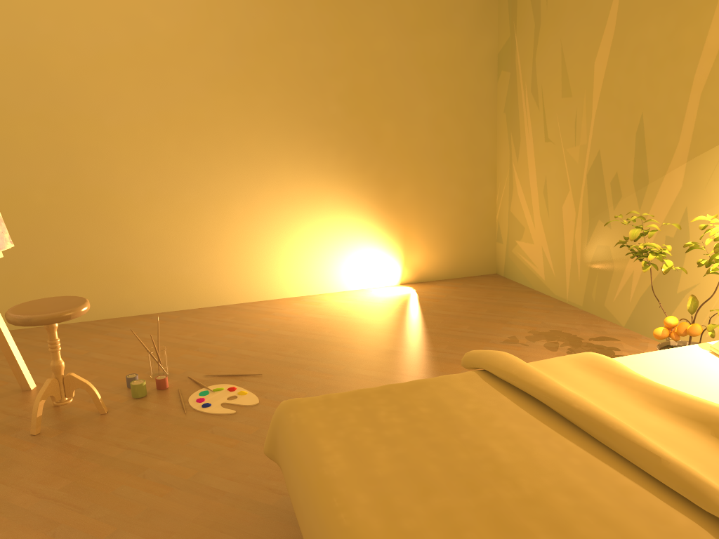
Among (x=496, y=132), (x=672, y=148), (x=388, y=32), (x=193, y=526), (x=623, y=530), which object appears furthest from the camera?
(x=496, y=132)

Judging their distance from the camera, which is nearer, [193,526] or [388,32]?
[193,526]

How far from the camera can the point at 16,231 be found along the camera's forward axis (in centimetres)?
424

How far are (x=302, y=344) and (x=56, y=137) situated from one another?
219 cm

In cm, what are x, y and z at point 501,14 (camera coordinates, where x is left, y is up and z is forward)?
(-111, 199, 485)

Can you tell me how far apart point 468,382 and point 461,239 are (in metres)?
3.21

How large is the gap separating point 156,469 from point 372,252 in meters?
2.87

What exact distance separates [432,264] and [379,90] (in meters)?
1.46

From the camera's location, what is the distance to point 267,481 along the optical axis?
7.65 ft

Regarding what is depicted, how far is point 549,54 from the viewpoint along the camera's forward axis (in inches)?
170

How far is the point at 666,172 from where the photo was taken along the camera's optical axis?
340cm

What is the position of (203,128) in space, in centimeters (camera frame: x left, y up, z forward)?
(111, 101, 445)

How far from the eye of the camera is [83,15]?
409 centimetres

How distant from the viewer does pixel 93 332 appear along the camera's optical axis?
4.22 meters

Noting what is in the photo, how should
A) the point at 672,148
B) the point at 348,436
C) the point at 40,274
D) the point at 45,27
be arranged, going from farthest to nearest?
the point at 40,274, the point at 45,27, the point at 672,148, the point at 348,436

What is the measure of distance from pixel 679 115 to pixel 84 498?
331 cm

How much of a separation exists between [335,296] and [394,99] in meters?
1.59

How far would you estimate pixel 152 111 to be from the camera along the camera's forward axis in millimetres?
4328

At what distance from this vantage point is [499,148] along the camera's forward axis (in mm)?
5095

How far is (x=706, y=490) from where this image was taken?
136cm

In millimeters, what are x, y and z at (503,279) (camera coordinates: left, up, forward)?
(-1188, -84, 5153)

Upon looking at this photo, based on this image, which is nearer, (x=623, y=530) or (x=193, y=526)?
(x=623, y=530)
